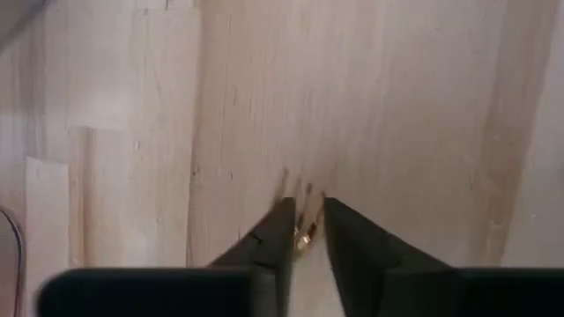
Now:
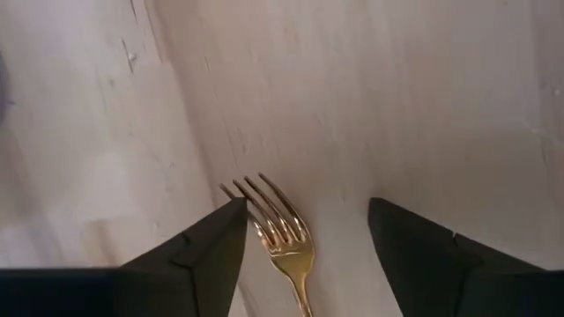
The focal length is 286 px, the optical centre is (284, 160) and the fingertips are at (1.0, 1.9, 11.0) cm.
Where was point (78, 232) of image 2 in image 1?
[67, 130]
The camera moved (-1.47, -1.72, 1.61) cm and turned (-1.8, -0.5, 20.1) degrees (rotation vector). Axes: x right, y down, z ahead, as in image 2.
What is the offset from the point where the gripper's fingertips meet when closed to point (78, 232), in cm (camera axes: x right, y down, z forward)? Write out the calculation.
Match in image 1: (67, 130)
Lens distortion: small
Without the rotation = (67, 130) rotated by (1.8, 0.5, -20.1) degrees = (72, 197)
Shift in y = 197 - 232 = -35 px
Pixels from centre = 197 - 160 = 37 px
Depth = (focal length * move down - pixels from centre * move ahead) / shift = (286 * (-1.72) - 37 * 1.61) / (-35) = (-491.92 - 59.57) / (-35) = -551.49 / (-35) = 15.8 cm
Right of the camera = (x - centre x) * depth / focal length = (78 - 284) * 15.8 / 286 = -11.4 cm
Down from the camera = (y - centre y) * depth / focal length = (232 - 160) * 15.8 / 286 = 4.0 cm
Offset = (right, down, depth) - fingertips = (-11.4, 4.0, 15.8) - (1.0, 1.9, 11.0) = (-12.4, 2.1, 4.8) cm
Would the fingertips close on that exact spot? no
